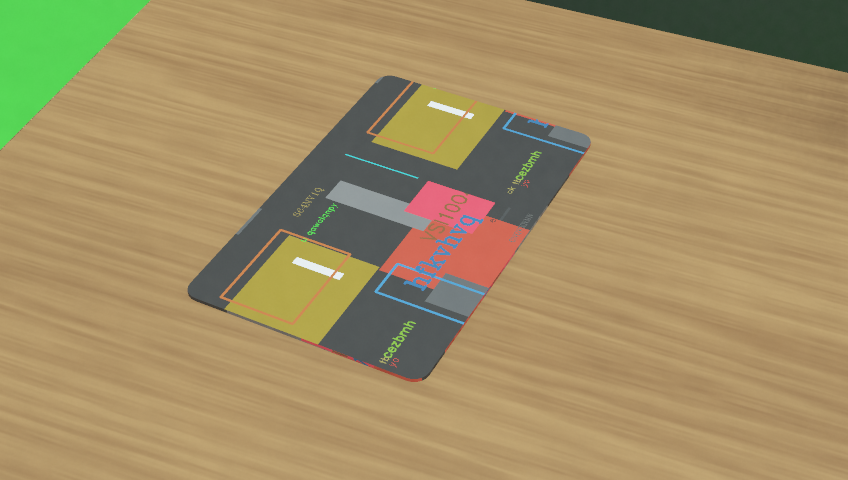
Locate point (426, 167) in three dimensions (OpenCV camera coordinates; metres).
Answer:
(0.001, -0.016, 0.344)

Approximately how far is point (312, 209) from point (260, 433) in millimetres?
63

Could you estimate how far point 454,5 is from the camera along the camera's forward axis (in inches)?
15.53

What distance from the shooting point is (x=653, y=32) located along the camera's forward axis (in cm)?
38.6

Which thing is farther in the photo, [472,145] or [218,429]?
[472,145]

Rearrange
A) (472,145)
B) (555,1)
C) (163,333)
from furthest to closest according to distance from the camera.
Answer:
1. (555,1)
2. (472,145)
3. (163,333)

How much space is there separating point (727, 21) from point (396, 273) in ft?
0.84

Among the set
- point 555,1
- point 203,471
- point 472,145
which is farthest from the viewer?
point 555,1

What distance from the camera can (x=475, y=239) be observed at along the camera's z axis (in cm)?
32.6

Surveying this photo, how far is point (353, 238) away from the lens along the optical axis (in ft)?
1.07

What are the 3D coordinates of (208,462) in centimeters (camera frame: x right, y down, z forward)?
(-3.9, 4.0, 28.1)

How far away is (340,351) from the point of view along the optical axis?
0.30m

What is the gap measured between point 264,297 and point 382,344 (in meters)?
0.03

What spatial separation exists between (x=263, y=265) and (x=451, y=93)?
0.07m

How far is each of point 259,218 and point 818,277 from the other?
11.6cm

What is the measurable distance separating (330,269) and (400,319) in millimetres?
20

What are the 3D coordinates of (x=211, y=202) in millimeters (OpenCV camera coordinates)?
(-46, -8, 335)

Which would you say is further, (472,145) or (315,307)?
(472,145)

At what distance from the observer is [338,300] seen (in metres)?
0.31

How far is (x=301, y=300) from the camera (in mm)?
311

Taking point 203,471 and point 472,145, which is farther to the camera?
point 472,145

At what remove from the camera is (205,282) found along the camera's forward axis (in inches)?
12.41

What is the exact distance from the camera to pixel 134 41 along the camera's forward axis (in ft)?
1.25
